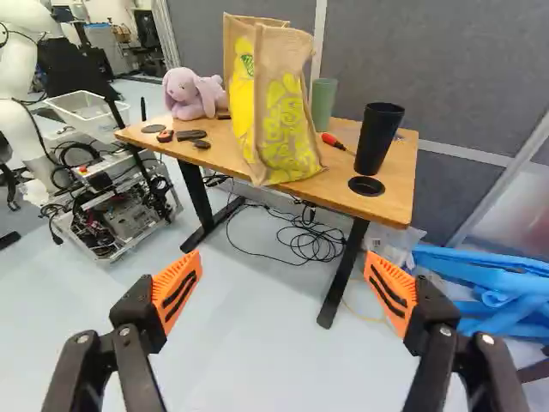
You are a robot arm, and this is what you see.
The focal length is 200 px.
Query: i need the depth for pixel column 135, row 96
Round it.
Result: roughly 3.72m
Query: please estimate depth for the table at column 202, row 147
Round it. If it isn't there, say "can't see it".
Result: roughly 0.68m
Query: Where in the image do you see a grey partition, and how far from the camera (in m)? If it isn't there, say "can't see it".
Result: column 445, row 77, 0.79m
